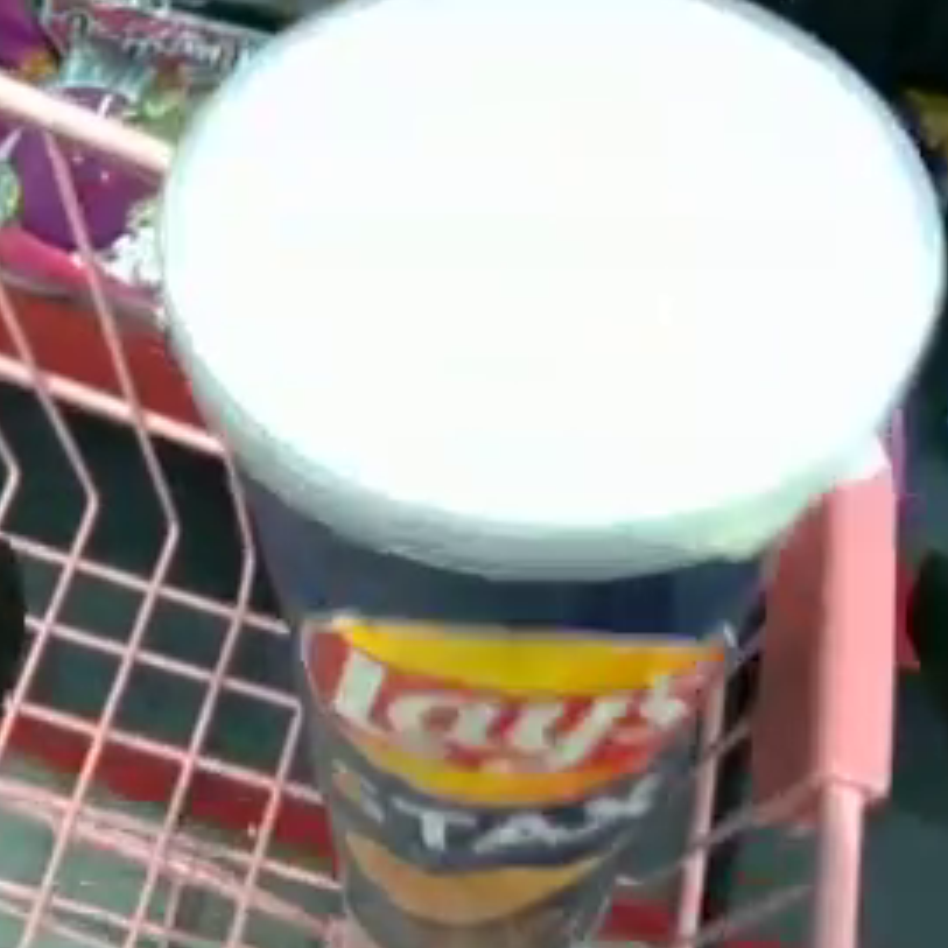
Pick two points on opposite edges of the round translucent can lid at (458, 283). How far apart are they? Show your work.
Physical size ≈ 7.1 cm
Edge pixels: (166, 283), (939, 283)
Size in the image = 939 − 166 = 773 px
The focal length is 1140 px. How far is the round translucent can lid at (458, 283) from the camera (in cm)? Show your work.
Distance from the camera = focal length × physical size / size in the image = 1140 × 7.1 / 773 = 10.5 cm
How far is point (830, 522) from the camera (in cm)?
20.6
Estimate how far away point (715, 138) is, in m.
0.109
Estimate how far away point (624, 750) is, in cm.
13.6
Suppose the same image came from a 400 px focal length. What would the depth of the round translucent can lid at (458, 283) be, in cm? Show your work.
Distance from the camera = focal length × physical size / size in the image = 400 × 7.1 / 773 = 3.7 cm
